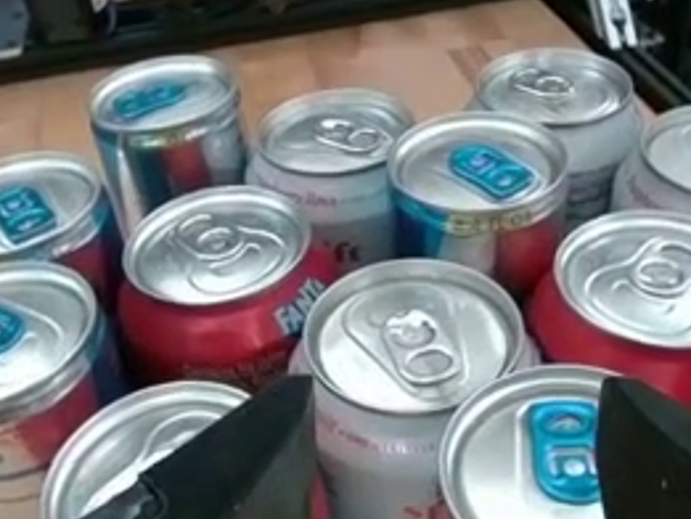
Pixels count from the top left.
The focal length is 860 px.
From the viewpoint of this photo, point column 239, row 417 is 9.2 cm away.
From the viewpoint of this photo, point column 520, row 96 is 30.2 cm away.
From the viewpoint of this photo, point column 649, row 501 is 8.5 cm away.
